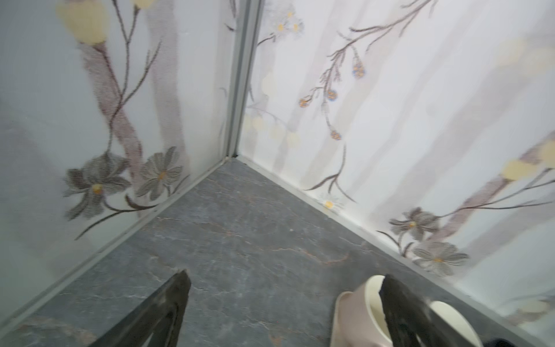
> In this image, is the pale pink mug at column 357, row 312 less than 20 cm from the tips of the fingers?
No.
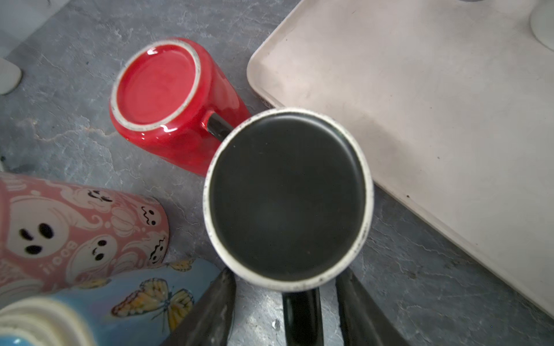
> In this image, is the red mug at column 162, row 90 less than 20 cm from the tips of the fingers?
Yes.
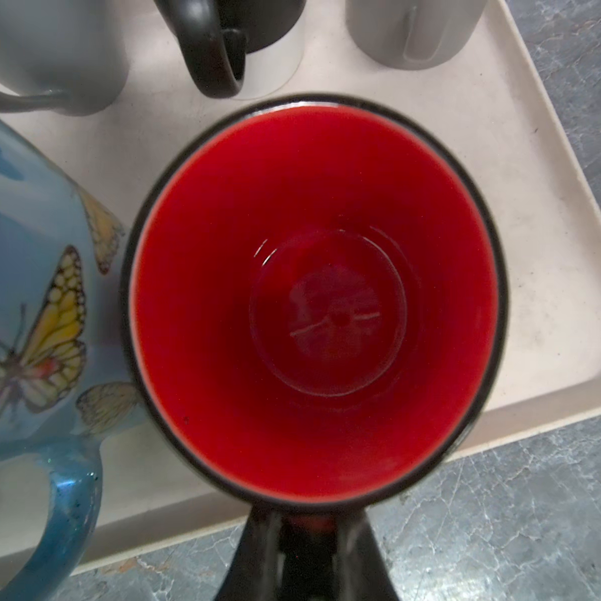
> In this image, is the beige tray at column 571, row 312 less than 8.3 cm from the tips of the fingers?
No.
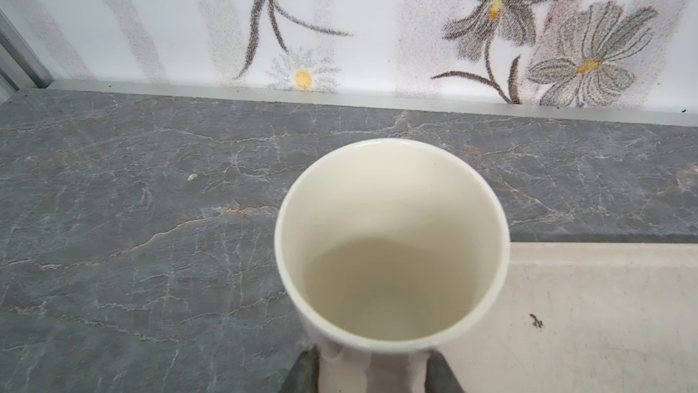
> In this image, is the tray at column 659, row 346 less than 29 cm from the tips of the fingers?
Yes.
